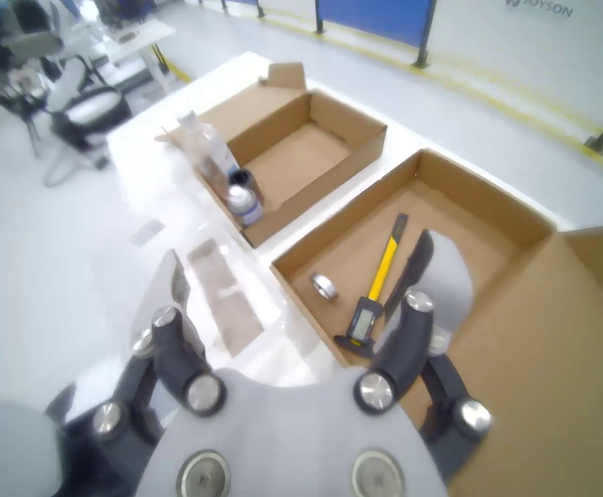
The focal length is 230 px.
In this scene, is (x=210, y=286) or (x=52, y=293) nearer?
(x=210, y=286)

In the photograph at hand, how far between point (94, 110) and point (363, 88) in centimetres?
244.7

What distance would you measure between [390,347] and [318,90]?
0.557 m

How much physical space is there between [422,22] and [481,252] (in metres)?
2.519

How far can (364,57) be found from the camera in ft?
7.138

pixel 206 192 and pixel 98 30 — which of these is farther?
pixel 98 30

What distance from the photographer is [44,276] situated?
58.78 inches

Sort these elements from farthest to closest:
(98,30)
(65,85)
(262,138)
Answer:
1. (65,85)
2. (98,30)
3. (262,138)

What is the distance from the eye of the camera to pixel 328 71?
214.5cm

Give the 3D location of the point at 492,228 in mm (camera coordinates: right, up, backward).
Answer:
(311, 20, -337)

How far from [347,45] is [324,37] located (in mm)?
405

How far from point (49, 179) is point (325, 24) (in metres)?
3.562

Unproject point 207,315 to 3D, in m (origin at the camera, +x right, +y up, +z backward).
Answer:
(-0.142, -0.121, -0.368)

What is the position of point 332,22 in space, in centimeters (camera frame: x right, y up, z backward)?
(47.7, 269.7, -263.4)

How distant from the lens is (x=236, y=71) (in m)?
0.753

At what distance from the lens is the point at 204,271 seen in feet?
1.340

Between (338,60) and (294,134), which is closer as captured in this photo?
(294,134)

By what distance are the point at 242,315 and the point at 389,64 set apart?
265.3 cm

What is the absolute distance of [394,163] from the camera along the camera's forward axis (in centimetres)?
43.9

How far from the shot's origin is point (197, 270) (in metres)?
0.412

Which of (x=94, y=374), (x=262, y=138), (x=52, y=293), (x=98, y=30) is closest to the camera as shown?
(x=262, y=138)

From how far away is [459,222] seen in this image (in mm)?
355

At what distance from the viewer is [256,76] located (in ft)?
2.316
